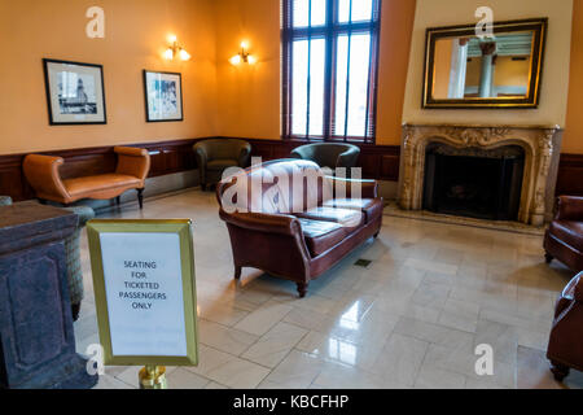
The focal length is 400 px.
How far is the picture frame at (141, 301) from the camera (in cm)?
105.0
